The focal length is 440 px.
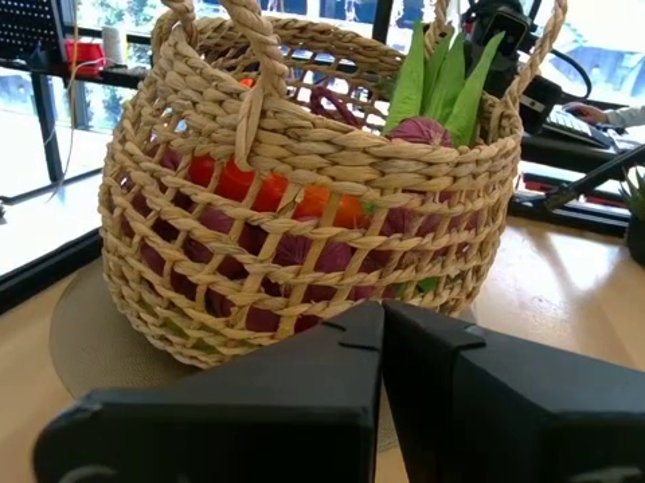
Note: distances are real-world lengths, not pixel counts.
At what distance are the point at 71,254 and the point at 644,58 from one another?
3.318 metres

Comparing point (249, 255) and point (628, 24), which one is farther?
point (628, 24)

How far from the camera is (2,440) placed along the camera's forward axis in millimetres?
244

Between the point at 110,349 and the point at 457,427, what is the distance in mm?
311

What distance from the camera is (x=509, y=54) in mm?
531

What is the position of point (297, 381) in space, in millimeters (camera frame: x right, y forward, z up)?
(-3, 50, -16)

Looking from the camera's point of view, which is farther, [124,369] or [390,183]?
[124,369]

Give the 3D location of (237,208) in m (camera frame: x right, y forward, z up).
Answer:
(-0.041, 0.213, 0.016)

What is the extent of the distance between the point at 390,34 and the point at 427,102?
717mm

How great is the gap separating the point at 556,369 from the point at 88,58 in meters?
2.871

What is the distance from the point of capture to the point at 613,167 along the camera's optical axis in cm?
67.0

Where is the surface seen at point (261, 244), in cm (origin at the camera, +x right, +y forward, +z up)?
(-3.1, 22.4, -0.2)

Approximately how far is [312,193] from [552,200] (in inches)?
24.49

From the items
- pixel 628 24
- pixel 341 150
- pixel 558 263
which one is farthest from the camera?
pixel 628 24

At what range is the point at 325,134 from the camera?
201 millimetres

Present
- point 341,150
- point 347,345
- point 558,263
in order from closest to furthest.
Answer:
point 347,345 → point 341,150 → point 558,263

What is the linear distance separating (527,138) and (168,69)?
0.968m

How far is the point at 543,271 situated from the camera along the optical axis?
0.524 metres

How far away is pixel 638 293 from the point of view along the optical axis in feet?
1.653

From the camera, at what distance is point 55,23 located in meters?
2.205

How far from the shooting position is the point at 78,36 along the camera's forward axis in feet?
8.106

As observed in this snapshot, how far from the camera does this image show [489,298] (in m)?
0.451
